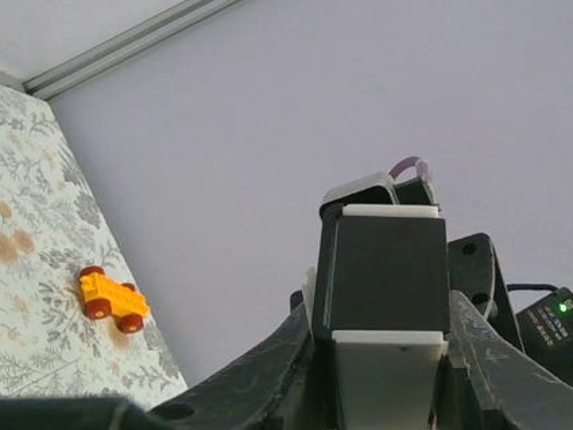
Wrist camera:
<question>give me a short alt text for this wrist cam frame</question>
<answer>Toy car on floral-patterned surface</answer>
<question>What's the distance between the spot at pixel [456, 81] and the point located at [387, 419]?</question>
<answer>0.786 m</answer>
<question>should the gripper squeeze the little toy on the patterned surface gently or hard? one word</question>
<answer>Gently</answer>
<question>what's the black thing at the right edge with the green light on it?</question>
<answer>It looks like a small black electronics box or power adapter with a cable.</answer>
